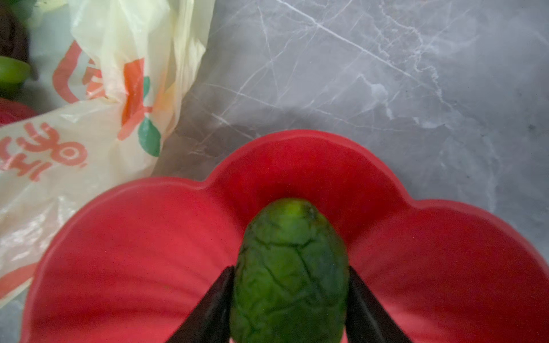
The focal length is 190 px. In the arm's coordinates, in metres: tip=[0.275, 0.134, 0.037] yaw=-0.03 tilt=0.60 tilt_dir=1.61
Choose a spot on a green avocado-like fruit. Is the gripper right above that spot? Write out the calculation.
Green avocado-like fruit: pixel (289, 273)
Spot straight below the gripper: (283, 275)
Gap right in the picture ≈ 0.004 m
Gap up in the picture ≈ 0.011 m
Picture right, in the arm's axes = (cos(yaw), sin(yaw)) = (cos(-0.03), sin(-0.03)) = (1.000, -0.030)
Picture up, in the arm's axes = (-sin(yaw), cos(yaw)) = (0.030, 1.000)
Move = gap right × picture right + gap up × picture up = 0.004 × (1.000, -0.030) + 0.011 × (0.030, 1.000) = (0.004, 0.011) m
New position = tip + move = (0.275, 0.134) + (0.004, 0.011) = (0.279, 0.145) m
Distance to move = √(0.004² + 0.011²) = 0.012 m
Lined up (within 0.02 m)? 0.012 < 0.02, so yes
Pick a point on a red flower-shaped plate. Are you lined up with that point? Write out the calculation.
Red flower-shaped plate: pixel (133, 252)
Spot straight below the gripper: (283, 275)
Gap right in the picture ≈ -0.072 m
Gap up in the picture ≈ 0.011 m
Picture right, in the arm's axes = (cos(yaw), sin(yaw)) = (cos(-0.03), sin(-0.03)) = (1.000, -0.030)
Picture up, in the arm's axes = (-sin(yaw), cos(yaw)) = (0.030, 1.000)
Move = gap right × picture right + gap up × picture up = -0.072 × (1.000, -0.030) + 0.011 × (0.030, 1.000) = (-0.072, 0.013) m
New position = tip + move = (0.275, 0.134) + (-0.072, 0.013) = (0.203, 0.147) m
Distance to move = √((-0.072)² + 0.013²) = 0.073 m
Lined up (within 0.02 m)? 0.073 ≥ 0.02, so no
